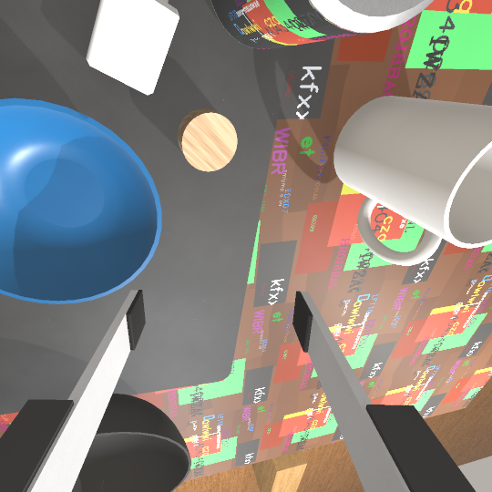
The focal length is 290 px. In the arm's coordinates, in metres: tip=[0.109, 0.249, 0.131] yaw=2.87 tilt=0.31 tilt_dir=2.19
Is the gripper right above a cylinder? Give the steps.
Cylinder: at (207, 139)
Spot straight below the gripper: (189, 222)
Offset right in the image ≈ 0.012 m
Offset up in the image ≈ 0.071 m
Image right, in the arm's axes = (cos(yaw), sin(yaw)) = (cos(2.87), sin(2.87)) = (-0.963, 0.268)
Image up, in the arm's axes = (-sin(yaw), cos(yaw)) = (-0.268, -0.963)
Move = offset right × image right + offset up × image up = 0.012 × (-0.963, 0.268) + 0.071 × (-0.268, -0.963) = (-0.031, -0.065) m
Goal = tip + move = (0.109, 0.249) + (-0.031, -0.065) = (0.078, 0.184) m
Length of the move = √((-0.031)² + (-0.065)²) = 0.072 m
Lined up (within 0.02 m)? 0.072 ≥ 0.02, so no
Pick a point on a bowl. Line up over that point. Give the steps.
Bowl: at (35, 200)
Spot straight below the gripper: (189, 222)
Offset right in the image ≈ -0.110 m
Offset up in the image ≈ 0.032 m
Image right, in the arm's axes = (cos(yaw), sin(yaw)) = (cos(2.87), sin(2.87)) = (-0.963, 0.268)
Image up, in the arm's axes = (-sin(yaw), cos(yaw)) = (-0.268, -0.963)
Move = offset right × image right + offset up × image up = -0.110 × (-0.963, 0.268) + 0.032 × (-0.268, -0.963) = (0.097, -0.060) m
Goal = tip + move = (0.109, 0.249) + (0.097, -0.060) = (0.206, 0.189) m
Length of the move = √(0.097² + (-0.060)²) = 0.114 m
Lined up before moving (within 0.02 m)? 0.114 ≥ 0.02, so no
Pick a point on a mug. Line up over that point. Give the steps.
Mug: at (431, 165)
Spot straight below the gripper: (189, 222)
Offset right in the image ≈ 0.128 m
Offset up in the image ≈ 0.064 m
Image right, in the arm's axes = (cos(yaw), sin(yaw)) = (cos(2.87), sin(2.87)) = (-0.963, 0.268)
Image up, in the arm's axes = (-sin(yaw), cos(yaw)) = (-0.268, -0.963)
Move = offset right × image right + offset up × image up = 0.128 × (-0.963, 0.268) + 0.064 × (-0.268, -0.963) = (-0.140, -0.027) m
Goal = tip + move = (0.109, 0.249) + (-0.140, -0.027) = (-0.031, 0.222) m
Length of the move = √((-0.140)² + (-0.027)²) = 0.143 m
Lined up before moving (within 0.02 m)? 0.143 ≥ 0.02, so no
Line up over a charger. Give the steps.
Charger: at (132, 40)
Spot straight below the gripper: (189, 222)
Offset right in the image ≈ -0.027 m
Offset up in the image ≈ 0.124 m
Image right, in the arm's axes = (cos(yaw), sin(yaw)) = (cos(2.87), sin(2.87)) = (-0.963, 0.268)
Image up, in the arm's axes = (-sin(yaw), cos(yaw)) = (-0.268, -0.963)
Move = offset right × image right + offset up × image up = -0.027 × (-0.963, 0.268) + 0.124 × (-0.268, -0.963) = (-0.007, -0.127) m
Goal = tip + move = (0.109, 0.249) + (-0.007, -0.127) = (0.102, 0.122) m
Length of the move = √((-0.007)² + (-0.127)²) = 0.127 m
Lined up before moving (within 0.02 m)? 0.127 ≥ 0.02, so no
